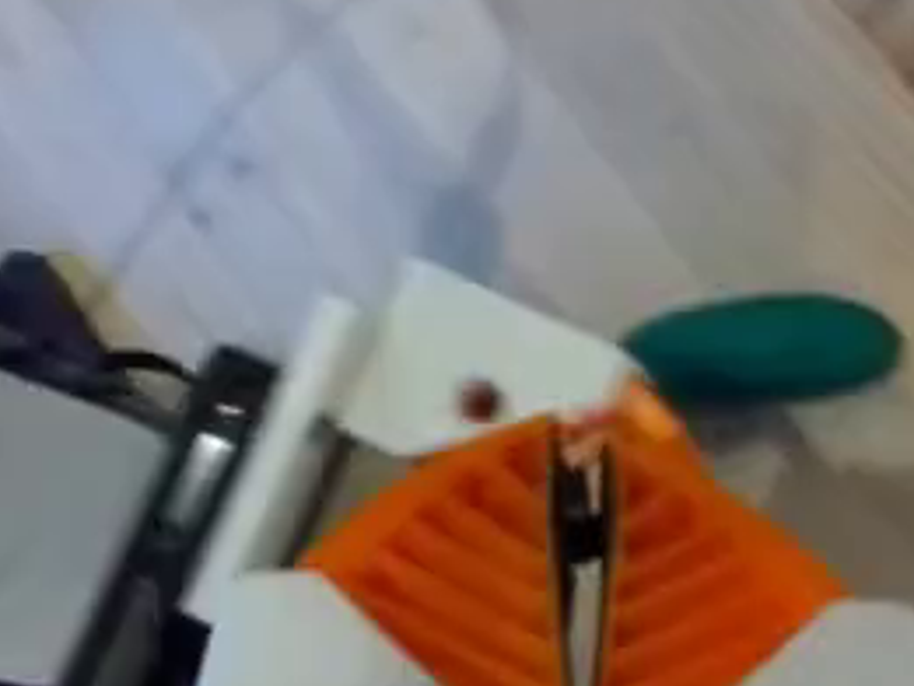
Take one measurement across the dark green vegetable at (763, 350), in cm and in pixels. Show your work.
Actual size ≈ 3.3 cm
Edge pixels: (754, 296), (772, 404)
Apparent size = √((772 - 754)² + (404 - 296)²) = 109 px
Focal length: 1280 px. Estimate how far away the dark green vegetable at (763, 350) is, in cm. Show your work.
Depth = focal length · actual size / apparent size = 1280 · 3.3 / 109 = 38.8 cm
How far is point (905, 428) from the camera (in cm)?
40.5
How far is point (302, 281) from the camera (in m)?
0.470
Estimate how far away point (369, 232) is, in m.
0.463
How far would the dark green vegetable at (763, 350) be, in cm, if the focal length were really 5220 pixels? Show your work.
Depth = focal length · actual size / apparent size = 5220 · 3.3 / 109 = 158.0 cm
